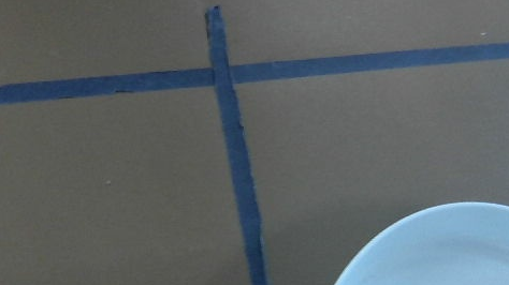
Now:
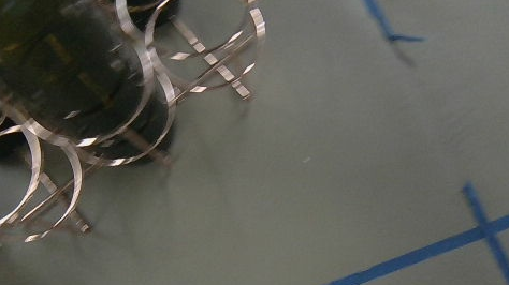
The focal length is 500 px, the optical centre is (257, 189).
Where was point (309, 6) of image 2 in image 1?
out of view
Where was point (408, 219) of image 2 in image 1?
[105, 32]
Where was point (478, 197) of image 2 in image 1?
[224, 30]
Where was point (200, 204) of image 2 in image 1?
out of view
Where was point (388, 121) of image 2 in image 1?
out of view
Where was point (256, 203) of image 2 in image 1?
out of view
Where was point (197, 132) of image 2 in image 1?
out of view
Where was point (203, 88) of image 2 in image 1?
out of view
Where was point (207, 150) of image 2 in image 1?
out of view
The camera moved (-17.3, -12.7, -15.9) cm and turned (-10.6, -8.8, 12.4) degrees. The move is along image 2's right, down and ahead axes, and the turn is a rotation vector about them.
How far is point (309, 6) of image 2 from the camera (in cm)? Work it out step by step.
Match in image 1: out of view, so can't triangulate
Depth ≈ 42.2 cm
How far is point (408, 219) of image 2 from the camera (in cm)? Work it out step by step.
Match in image 1: (105, 32)
Lens distortion: small
Corrected for the turn = (105, 32) rotated by (10.6, 8.8, -12.4) degrees = (137, -37)
Disparity in x = 137 - 408 = -271 px
Pixels from centre = 137 - 257 = -120 px
Depth = (focal length · move right - pixels from centre · move ahead) / disparity = (500 · (-17.3) - (-120) · (-15.9)) / (-271) = (-8650 - 1908) / (-271) = -10558 / (-271) = 39.0 cm
